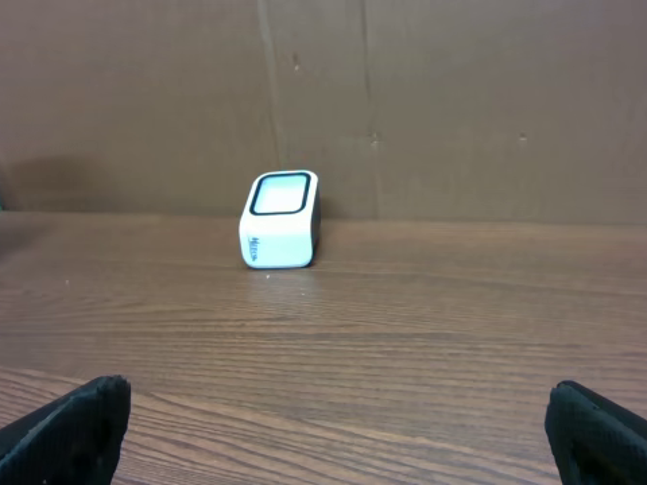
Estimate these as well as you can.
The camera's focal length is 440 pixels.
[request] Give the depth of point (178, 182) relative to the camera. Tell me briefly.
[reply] Roughly 76.0 cm from the viewpoint.
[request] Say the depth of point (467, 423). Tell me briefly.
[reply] 30.3 cm.
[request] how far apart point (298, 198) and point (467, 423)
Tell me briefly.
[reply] Best guess: 33.5 cm.
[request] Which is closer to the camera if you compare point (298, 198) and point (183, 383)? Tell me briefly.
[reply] Closer: point (183, 383)
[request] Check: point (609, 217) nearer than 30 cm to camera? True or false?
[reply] false
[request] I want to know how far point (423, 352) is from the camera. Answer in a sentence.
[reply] Its depth is about 37.5 cm.
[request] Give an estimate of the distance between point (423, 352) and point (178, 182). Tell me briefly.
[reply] approx 54.7 cm
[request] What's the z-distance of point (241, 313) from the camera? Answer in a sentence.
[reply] That's 46.5 cm.
